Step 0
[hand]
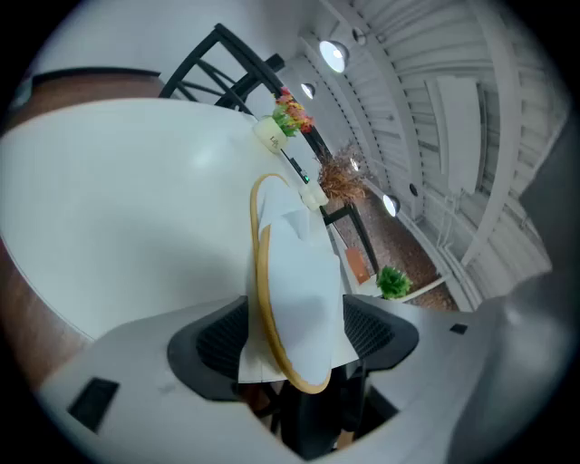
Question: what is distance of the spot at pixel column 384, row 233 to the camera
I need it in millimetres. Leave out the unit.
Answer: 3964

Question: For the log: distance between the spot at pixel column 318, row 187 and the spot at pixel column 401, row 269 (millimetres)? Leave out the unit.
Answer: 4019

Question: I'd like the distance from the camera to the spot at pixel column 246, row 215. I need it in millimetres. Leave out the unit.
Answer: 185

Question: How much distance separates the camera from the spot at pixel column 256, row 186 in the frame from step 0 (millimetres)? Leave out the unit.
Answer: 241

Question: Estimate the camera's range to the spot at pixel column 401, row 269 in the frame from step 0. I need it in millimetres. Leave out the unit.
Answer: 3021

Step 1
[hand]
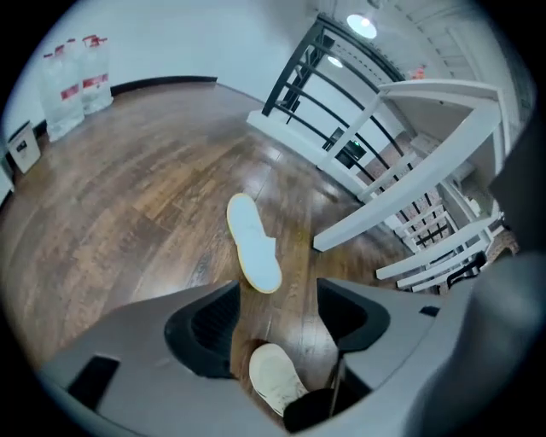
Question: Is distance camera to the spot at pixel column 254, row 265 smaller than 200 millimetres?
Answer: no

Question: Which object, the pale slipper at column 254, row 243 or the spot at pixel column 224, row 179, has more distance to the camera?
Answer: spot at pixel column 224, row 179

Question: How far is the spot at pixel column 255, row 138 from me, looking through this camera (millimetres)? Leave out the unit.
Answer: 788

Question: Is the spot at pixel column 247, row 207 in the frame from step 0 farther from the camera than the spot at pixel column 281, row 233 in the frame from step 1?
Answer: no

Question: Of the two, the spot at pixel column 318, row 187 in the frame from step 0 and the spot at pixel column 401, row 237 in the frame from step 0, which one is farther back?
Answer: spot at pixel column 401, row 237 in the frame from step 0

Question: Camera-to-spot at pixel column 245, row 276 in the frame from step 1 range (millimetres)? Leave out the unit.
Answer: 337

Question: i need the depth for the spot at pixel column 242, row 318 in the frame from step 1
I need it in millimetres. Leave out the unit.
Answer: 274

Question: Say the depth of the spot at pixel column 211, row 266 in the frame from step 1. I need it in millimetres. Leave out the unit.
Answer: 308

